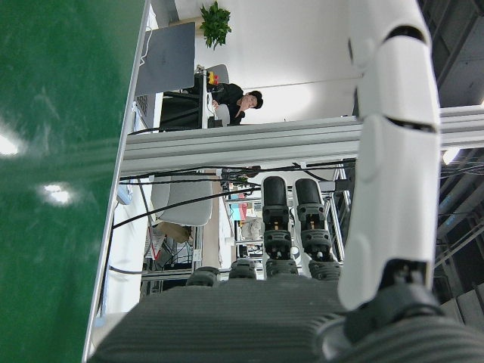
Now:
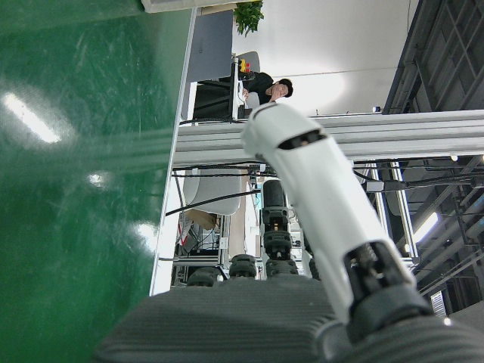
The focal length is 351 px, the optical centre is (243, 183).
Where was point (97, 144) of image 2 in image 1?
[31, 153]
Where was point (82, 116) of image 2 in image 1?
[13, 124]
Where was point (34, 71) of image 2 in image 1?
out of view
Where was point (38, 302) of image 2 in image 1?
out of view
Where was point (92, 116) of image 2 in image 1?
[25, 125]
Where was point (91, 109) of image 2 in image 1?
[23, 117]
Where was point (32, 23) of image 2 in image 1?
out of view
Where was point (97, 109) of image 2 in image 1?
[31, 117]
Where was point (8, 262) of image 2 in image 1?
out of view
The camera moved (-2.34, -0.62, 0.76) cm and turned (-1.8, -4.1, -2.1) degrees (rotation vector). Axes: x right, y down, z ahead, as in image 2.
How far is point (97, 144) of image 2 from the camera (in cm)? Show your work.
Same point in image 1: (31, 153)
Lens distortion: small
With the camera's turn undone = (31, 153) rotated by (1.8, 4.1, 2.1) degrees = (65, 136)
Parallax in x = 65 - 97 = -32 px
Pixels from centre = 65 - 243 = -178 px
Depth = (focal length * move right - pixels from centre * move ahead) / parallax = (351 * (-2.34) - (-178) * 0.76) / (-32) = (-821.34 - (-135.28)) / (-32) = -686.06 / (-32) = 21.4 cm
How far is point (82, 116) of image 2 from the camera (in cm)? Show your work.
Same point in image 1: (13, 124)
Lens distortion: small
With the camera's turn undone = (13, 124) rotated by (1.8, 4.1, 2.1) degrees = (48, 108)
Parallax in x = 48 - 82 = -34 px
Pixels from centre = 48 - 243 = -195 px
Depth = (focal length * move right - pixels from centre * move ahead) / parallax = (351 * (-2.34) - (-195) * 0.76) / (-34) = (-821.34 - (-148.2)) / (-34) = -673.14 / (-34) = 19.8 cm
